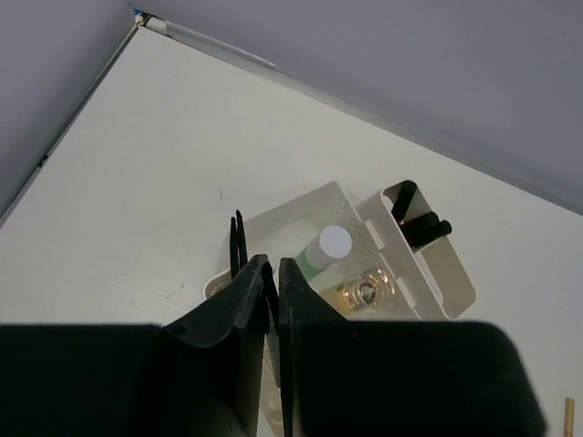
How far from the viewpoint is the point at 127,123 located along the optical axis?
1.419 feet

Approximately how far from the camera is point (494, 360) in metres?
0.031

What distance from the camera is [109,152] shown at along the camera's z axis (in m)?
0.415

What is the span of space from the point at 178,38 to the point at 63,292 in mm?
372

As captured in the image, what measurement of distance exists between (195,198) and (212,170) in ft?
0.138

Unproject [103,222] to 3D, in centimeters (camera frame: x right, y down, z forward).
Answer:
(-20.2, -0.2, 38.7)

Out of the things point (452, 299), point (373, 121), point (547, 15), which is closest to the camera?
point (452, 299)

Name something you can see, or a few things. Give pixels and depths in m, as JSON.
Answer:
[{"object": "pale green bottle", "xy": [334, 242], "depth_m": 0.308}, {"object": "gold bottle", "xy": [367, 293], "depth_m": 0.316}]

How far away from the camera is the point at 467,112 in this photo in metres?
0.488

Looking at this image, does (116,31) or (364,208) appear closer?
(364,208)

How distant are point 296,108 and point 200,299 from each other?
28.6 centimetres

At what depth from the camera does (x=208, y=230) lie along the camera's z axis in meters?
0.410

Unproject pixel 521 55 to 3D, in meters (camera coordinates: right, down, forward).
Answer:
(0.261, -0.188, 0.393)

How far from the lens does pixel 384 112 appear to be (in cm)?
53.7

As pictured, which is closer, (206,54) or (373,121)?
(206,54)

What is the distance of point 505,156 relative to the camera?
1.757ft

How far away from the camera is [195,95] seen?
466mm

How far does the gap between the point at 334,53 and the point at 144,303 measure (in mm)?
393
